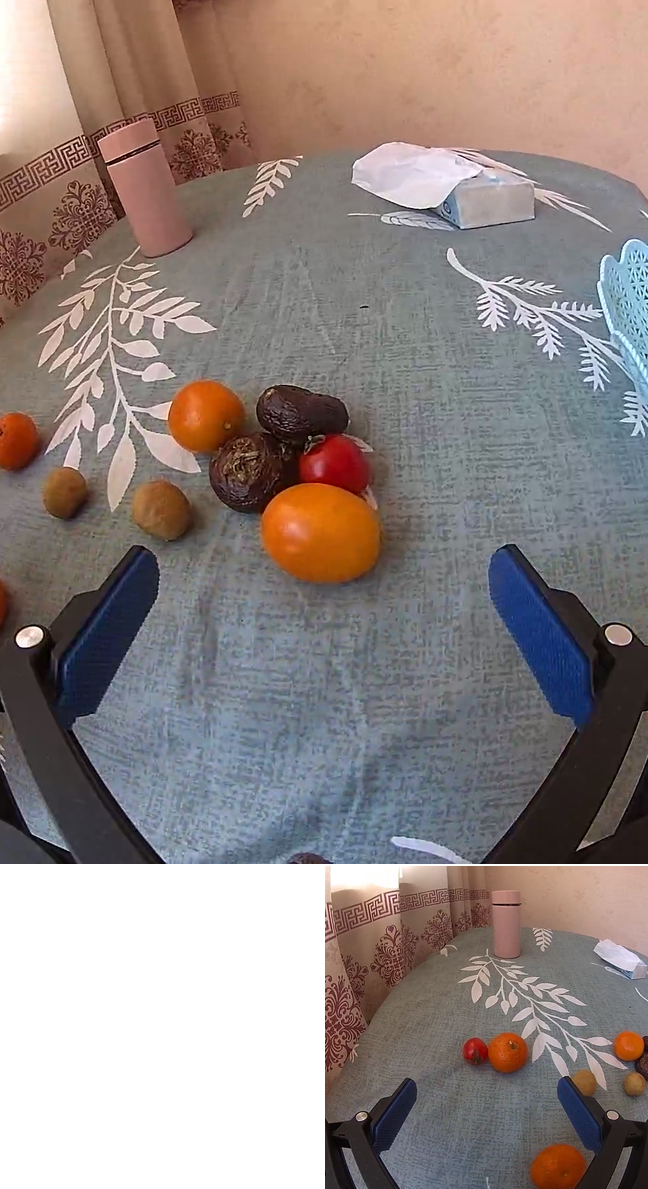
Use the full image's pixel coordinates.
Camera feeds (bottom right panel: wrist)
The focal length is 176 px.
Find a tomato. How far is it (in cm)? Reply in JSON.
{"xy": [474, 1050], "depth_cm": 16.5}
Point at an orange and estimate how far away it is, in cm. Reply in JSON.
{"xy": [508, 1051], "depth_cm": 15.6}
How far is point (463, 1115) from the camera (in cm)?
13.6
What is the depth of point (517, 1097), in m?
0.148
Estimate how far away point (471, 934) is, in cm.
49.5
